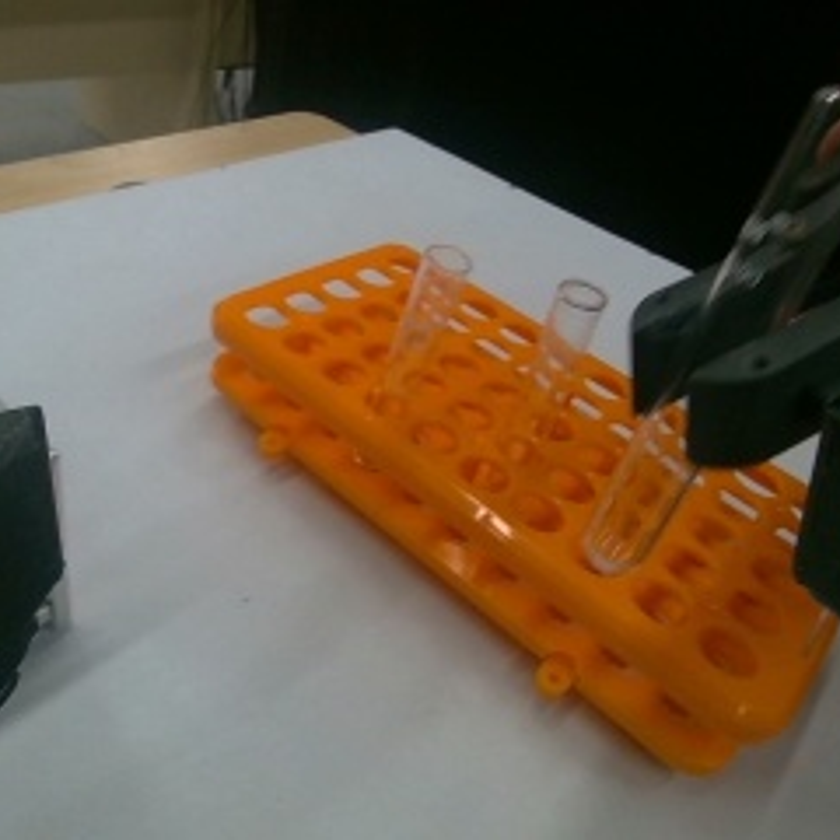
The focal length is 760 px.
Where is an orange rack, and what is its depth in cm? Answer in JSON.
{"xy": [684, 642], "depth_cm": 21.9}
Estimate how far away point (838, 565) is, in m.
0.084
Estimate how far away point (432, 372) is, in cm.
30.2
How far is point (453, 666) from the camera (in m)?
0.257
